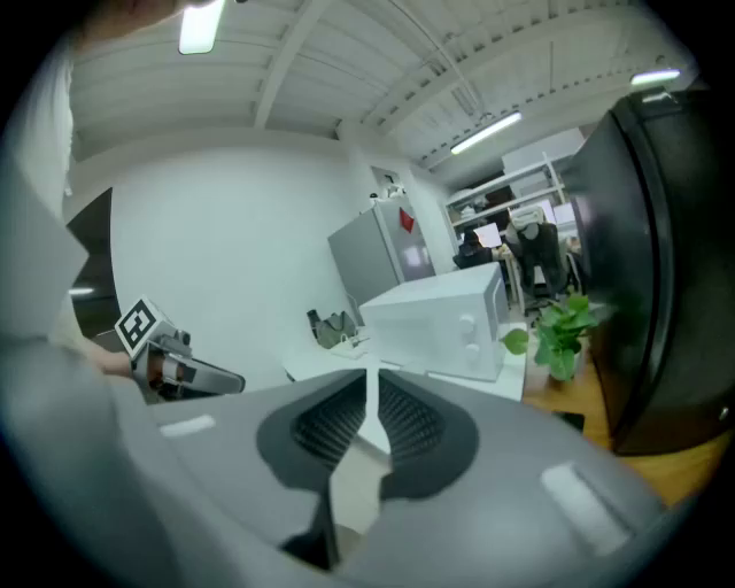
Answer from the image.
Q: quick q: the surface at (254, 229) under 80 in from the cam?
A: yes
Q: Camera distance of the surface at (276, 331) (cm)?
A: Approximately 104.6 cm.
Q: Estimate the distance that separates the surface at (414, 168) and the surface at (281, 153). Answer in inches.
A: About 95.6 in, straight-line.
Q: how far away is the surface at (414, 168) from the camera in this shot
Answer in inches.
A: The surface at (414, 168) sits about 108.3 in away.
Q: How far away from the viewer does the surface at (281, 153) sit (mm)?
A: Depth: 1216 mm.
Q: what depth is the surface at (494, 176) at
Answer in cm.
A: It's about 326.5 cm away.
